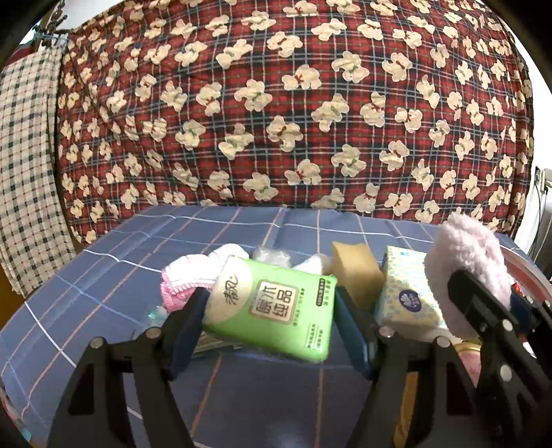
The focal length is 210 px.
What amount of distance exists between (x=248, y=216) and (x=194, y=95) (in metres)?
0.303

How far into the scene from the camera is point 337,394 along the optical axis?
127 millimetres

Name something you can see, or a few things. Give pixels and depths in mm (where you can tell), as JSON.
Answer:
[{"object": "checked cloth", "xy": [24, 172]}, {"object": "blue cloth", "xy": [104, 276], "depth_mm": 249}, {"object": "green tissue pack", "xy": [273, 308], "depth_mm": 103}, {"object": "red bear-print quilt", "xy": [293, 103], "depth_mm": 354}]

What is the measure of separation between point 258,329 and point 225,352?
0.100 metres

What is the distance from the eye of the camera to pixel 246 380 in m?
0.143

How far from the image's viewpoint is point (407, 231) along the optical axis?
1.279ft

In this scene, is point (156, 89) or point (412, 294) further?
point (156, 89)

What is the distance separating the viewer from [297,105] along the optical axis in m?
0.355

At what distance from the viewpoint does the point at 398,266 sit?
0.196 metres

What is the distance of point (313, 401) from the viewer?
12.4 cm

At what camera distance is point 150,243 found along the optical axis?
0.344 meters

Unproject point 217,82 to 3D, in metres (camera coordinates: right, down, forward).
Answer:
(-0.112, -0.325, 0.349)

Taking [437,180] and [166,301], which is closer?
[166,301]

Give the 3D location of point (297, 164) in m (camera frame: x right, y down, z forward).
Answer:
(0.058, -0.149, 0.423)

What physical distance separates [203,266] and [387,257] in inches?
8.06

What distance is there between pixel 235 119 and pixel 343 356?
437 mm

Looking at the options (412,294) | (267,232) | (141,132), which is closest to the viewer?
(412,294)

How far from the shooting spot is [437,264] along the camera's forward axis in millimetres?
91
